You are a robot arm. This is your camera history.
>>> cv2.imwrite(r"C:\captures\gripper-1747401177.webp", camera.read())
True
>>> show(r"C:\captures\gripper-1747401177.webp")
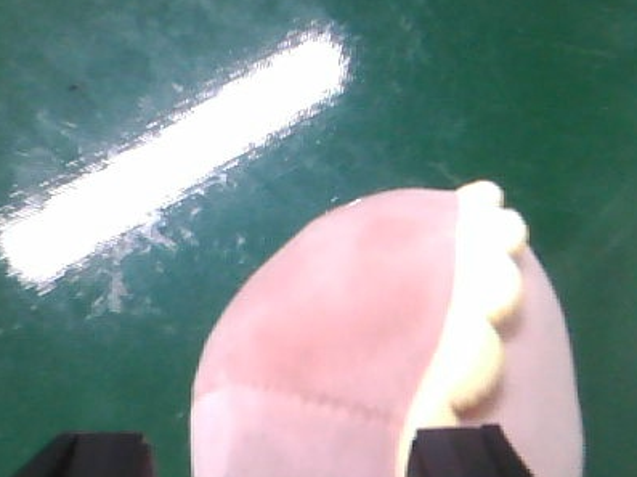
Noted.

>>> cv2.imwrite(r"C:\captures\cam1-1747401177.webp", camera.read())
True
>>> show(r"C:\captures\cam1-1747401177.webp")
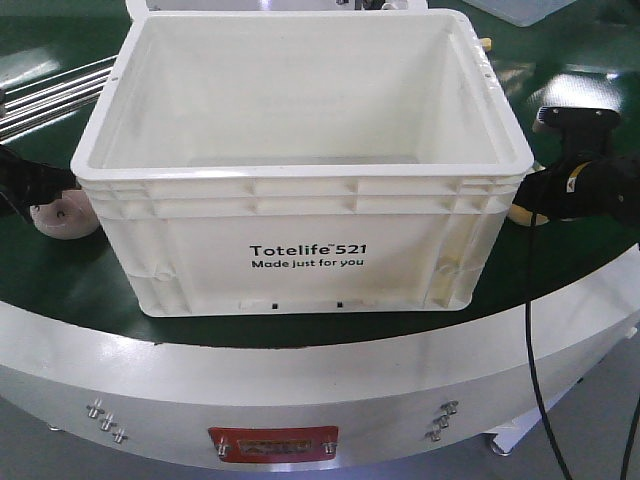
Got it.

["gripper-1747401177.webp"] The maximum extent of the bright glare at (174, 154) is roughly 120 millimeters.
